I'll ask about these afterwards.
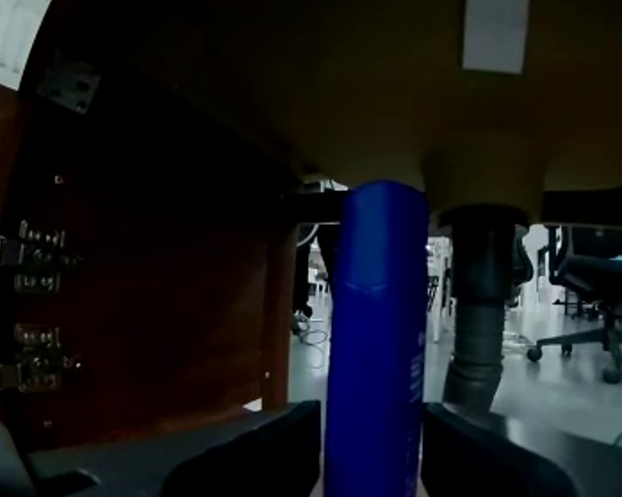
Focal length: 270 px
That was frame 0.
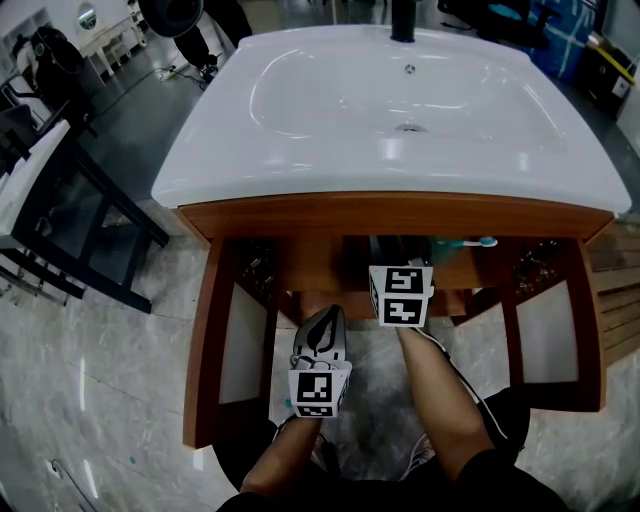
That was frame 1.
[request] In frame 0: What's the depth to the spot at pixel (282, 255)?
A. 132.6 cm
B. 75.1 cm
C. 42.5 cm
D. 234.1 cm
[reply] C
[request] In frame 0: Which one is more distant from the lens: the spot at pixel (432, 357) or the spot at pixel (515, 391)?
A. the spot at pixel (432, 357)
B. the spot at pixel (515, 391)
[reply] A
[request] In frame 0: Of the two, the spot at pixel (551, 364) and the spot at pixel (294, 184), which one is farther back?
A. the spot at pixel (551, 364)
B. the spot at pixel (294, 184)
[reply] A
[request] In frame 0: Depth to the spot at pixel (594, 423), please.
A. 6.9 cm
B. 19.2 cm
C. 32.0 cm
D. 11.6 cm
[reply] C
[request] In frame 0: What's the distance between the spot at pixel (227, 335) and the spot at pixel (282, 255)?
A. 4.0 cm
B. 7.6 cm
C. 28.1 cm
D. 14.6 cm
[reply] D
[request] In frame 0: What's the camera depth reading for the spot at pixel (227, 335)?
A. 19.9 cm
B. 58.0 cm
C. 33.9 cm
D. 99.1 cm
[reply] C
